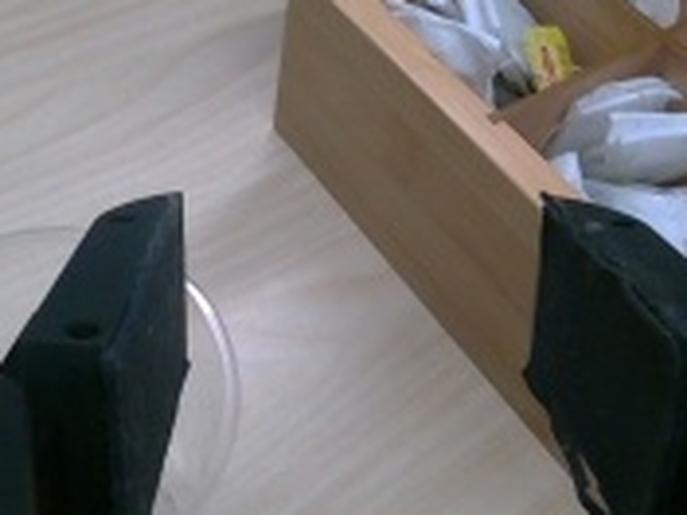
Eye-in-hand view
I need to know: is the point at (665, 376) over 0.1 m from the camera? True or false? false
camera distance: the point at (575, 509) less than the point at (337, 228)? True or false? true
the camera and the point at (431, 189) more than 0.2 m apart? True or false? true
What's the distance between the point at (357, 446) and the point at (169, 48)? 0.175 m
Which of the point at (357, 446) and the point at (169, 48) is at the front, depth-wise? the point at (357, 446)
